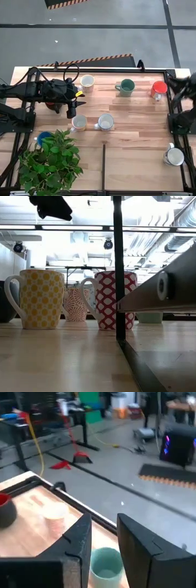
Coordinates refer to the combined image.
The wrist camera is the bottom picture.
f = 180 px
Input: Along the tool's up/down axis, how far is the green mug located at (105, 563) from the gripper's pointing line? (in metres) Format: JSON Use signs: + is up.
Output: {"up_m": -0.307}
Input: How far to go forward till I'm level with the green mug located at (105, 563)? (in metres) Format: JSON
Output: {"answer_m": 0.293}
